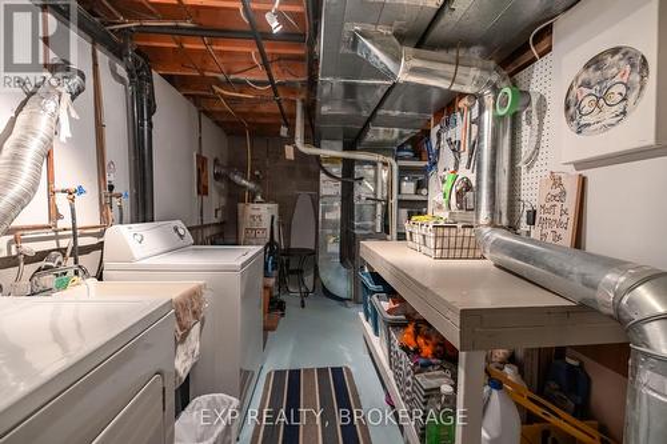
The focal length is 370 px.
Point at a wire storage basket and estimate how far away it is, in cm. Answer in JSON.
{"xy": [443, 240], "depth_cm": 160.3}
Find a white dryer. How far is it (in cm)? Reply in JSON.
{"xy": [223, 298], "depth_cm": 186.3}
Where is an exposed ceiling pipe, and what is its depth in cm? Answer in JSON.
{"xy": [140, 134], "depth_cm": 225.7}
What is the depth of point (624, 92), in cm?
115.4
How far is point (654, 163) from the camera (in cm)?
112.8
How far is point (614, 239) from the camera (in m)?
1.225
